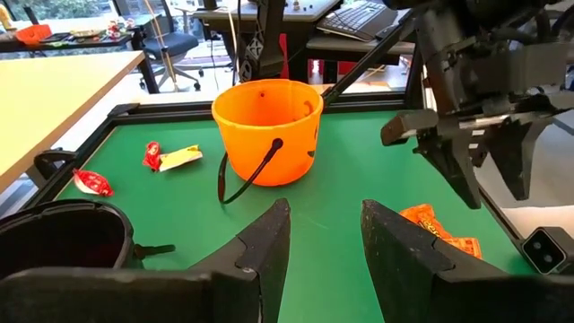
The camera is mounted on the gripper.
If the yellow packet at (186, 155) were turned to face the red candy at (91, 182), would it be facing to the right or left in the photo? Format: JSON
Answer:
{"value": "left"}
Suppose the red candy at (91, 182) stays put and the orange packet at (467, 243) is blown toward it. Would the orange packet at (467, 243) drift to the right in the photo? Format: JSON
Answer:
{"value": "no"}
If the aim is to nudge the orange packet at (467, 243) so it ends up further from the yellow packet at (186, 155), should the gripper contact the orange packet at (467, 243) on its right or left side from the camera's perspective? Format: JSON
Answer:
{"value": "left"}
